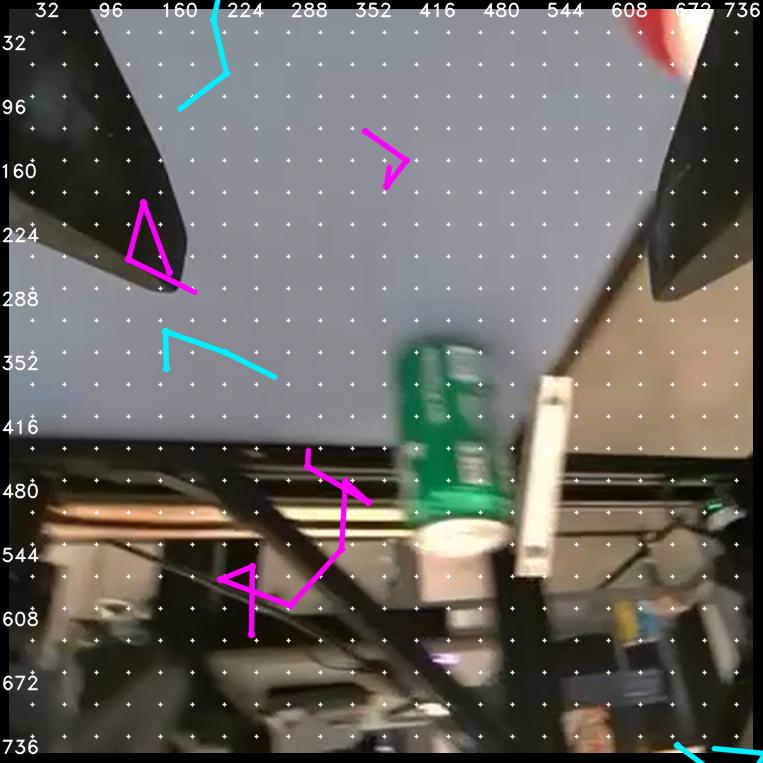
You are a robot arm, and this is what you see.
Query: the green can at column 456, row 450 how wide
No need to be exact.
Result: 6 cm
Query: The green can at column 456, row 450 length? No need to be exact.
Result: 13 cm
